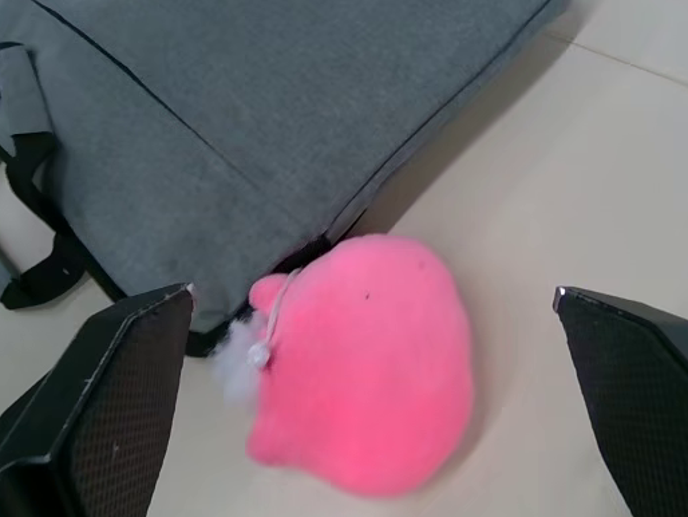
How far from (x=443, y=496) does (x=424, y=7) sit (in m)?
0.214

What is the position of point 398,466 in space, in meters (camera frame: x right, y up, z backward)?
(0.018, -0.068, -0.172)

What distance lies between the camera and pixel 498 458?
18.4 cm

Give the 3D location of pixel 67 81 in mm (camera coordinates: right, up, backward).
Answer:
(-155, 99, -286)

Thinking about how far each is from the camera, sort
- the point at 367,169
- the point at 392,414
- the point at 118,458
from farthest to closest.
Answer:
the point at 367,169
the point at 392,414
the point at 118,458

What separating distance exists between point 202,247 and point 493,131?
0.475 feet

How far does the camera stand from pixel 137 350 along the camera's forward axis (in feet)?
0.240

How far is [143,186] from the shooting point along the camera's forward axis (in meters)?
0.239

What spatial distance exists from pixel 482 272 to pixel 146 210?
0.492 ft

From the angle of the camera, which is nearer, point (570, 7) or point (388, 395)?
point (388, 395)

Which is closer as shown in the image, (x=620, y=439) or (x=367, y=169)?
(x=620, y=439)

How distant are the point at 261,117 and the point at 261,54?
0.035 m

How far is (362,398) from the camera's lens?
171 millimetres

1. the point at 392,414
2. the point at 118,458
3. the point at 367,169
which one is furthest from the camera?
the point at 367,169

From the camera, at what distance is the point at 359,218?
0.240 meters

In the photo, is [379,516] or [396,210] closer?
[379,516]

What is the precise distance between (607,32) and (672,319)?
236mm

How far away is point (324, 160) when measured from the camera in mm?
228

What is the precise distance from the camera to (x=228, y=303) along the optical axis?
0.688 ft

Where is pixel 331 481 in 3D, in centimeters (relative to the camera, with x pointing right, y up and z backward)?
(-0.4, -7.5, -17.7)

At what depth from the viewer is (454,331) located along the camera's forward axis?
0.182 metres

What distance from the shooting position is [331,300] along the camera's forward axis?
7.27 inches

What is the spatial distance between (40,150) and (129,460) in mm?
243
